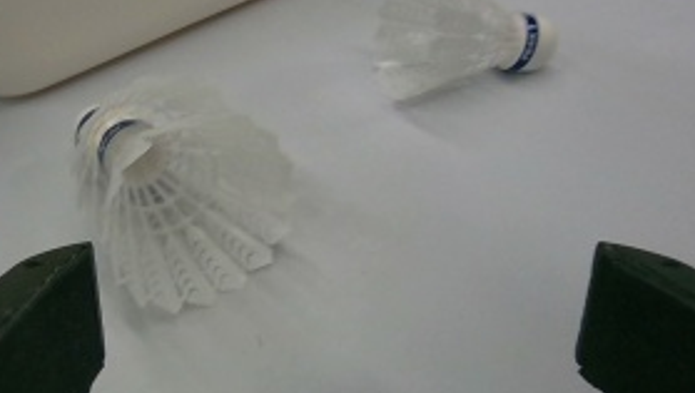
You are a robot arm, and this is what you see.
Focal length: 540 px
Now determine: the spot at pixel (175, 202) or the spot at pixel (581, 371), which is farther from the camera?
The spot at pixel (175, 202)
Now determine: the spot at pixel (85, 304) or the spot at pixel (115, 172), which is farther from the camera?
The spot at pixel (115, 172)
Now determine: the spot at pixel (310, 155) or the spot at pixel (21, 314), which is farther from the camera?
The spot at pixel (310, 155)
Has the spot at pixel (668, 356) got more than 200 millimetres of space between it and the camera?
No
